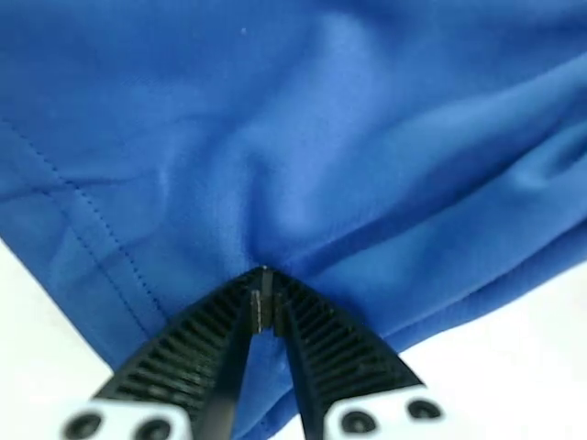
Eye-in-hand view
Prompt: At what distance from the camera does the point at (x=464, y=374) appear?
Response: Roughly 5.2 inches

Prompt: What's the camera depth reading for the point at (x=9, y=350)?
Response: Roughly 5.2 inches

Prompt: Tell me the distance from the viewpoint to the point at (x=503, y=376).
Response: Roughly 5.2 inches

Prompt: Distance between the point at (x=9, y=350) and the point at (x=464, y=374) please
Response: Roughly 5.7 inches

